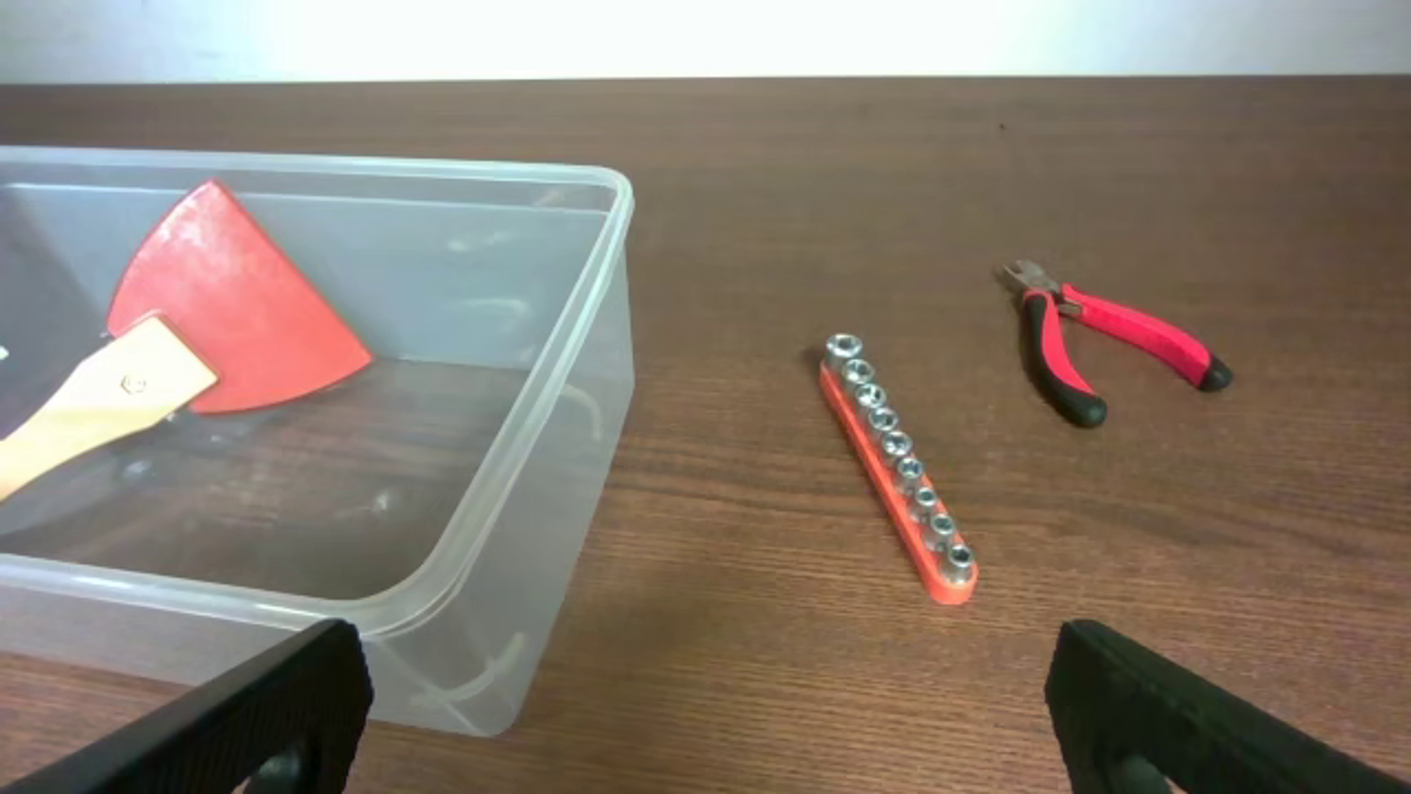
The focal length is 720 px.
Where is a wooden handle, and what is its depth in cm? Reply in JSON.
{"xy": [144, 376], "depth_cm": 28.7}
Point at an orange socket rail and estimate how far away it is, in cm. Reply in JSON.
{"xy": [953, 594], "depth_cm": 23.9}
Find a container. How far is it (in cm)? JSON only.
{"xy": [380, 506], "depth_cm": 28.9}
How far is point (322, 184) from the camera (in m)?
0.301
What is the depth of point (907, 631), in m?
0.238
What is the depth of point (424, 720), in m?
0.213
